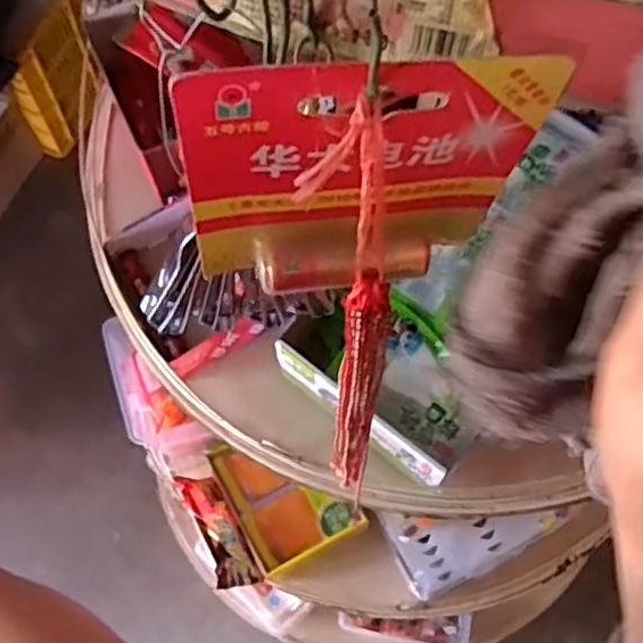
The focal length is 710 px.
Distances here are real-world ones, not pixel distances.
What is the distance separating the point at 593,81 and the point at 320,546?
689 mm

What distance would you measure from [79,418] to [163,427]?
665 millimetres

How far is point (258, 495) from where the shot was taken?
0.809m

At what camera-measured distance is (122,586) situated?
1.325m

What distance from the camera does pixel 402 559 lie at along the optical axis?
2.534 feet

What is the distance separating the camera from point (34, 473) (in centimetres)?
143.4

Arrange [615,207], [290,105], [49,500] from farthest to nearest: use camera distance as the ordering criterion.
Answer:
1. [49,500]
2. [615,207]
3. [290,105]

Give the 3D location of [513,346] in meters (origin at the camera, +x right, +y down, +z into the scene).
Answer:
(0.055, 0.009, 0.204)

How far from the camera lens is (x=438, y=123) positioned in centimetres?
17.8

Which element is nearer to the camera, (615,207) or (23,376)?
(615,207)

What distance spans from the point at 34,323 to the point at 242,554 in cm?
89.8

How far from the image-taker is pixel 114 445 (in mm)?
1421

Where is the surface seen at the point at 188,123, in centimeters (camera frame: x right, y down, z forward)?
(-2.8, -4.0, 16.4)

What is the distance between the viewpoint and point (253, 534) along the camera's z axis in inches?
31.68

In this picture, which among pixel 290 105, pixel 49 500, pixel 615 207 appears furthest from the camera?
pixel 49 500

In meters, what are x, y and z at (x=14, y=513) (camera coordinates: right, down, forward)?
(-0.627, 0.399, 1.418)

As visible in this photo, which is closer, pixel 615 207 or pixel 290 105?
pixel 290 105

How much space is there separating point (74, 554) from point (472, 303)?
1356 millimetres

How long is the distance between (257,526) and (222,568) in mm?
64

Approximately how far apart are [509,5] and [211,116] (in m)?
0.066

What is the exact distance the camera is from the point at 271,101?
6.42 inches

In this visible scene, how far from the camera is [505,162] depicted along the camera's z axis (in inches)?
7.69
